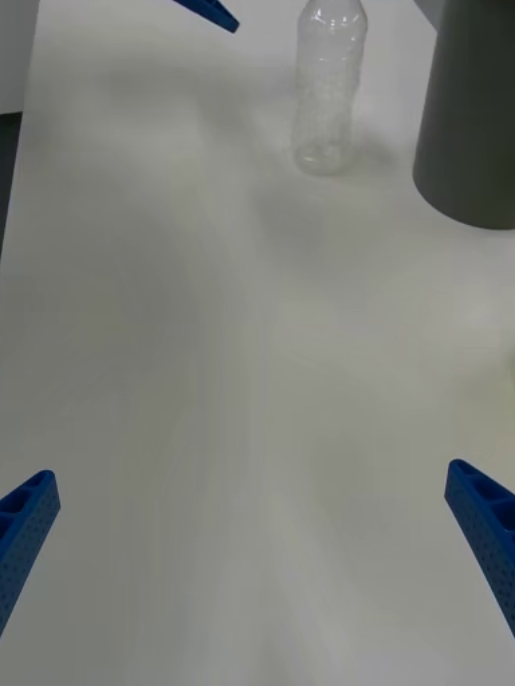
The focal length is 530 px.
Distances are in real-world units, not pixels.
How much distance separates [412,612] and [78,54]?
2.429 ft

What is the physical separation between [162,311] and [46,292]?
104 mm

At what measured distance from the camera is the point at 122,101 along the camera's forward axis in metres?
0.632

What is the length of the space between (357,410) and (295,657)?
17.8 centimetres

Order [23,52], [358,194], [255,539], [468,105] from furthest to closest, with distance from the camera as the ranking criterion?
1. [23,52]
2. [358,194]
3. [468,105]
4. [255,539]

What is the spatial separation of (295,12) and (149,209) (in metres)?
0.495

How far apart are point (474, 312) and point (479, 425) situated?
114 millimetres

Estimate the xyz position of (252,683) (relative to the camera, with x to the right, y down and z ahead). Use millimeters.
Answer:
(-3, 205, 318)

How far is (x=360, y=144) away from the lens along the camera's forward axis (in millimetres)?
625

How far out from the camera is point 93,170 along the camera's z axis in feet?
1.819

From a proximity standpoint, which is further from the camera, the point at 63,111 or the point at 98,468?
the point at 63,111

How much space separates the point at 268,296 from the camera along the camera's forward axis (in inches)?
18.88

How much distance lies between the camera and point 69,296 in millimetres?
459

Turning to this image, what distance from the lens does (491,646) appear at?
1.117 ft

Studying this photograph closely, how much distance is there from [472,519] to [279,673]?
233mm

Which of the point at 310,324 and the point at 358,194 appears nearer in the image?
the point at 310,324

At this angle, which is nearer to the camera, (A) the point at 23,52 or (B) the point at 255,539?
(B) the point at 255,539

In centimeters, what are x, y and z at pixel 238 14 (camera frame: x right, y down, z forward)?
(-3.0, -50.9, 79.3)

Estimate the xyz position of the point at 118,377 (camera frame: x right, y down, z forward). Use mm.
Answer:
(-110, 27, 420)

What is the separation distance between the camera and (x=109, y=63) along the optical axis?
2.223ft

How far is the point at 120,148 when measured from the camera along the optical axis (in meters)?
0.577

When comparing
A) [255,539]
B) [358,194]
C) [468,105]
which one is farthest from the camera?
[358,194]

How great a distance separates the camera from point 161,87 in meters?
0.653
